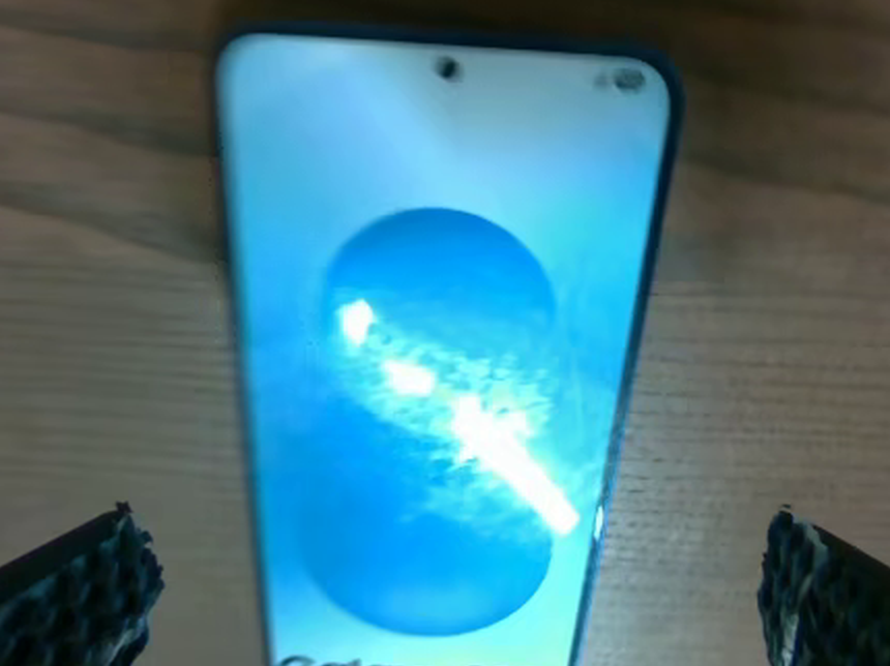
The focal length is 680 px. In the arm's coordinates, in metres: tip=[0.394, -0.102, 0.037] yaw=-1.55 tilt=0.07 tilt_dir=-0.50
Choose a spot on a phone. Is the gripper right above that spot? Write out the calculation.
Phone: pixel (448, 160)
Going straight down, the gripper lands at: (454, 430)
Gap right in the picture ≈ -0.001 m
Gap up in the picture ≈ 0.050 m
Picture right, in the arm's axes = (cos(yaw), sin(yaw)) = (cos(-1.55), sin(-1.55)) = (0.021, -1.000)
Picture up, in the arm's axes = (-sin(yaw), cos(yaw)) = (1.000, 0.021)
Move = gap right · picture right + gap up · picture up = -0.001 · (0.021, -1.000) + 0.050 · (1.000, 0.021) = (0.050, 0.002) m
New position = tip + move = (0.394, -0.102) + (0.050, 0.002) = (0.444, -0.100) m
Distance to move = √(0.050² + 0.002²) = 0.050 m
Lined up (within 0.02 m)? 0.050 ≥ 0.02, so no
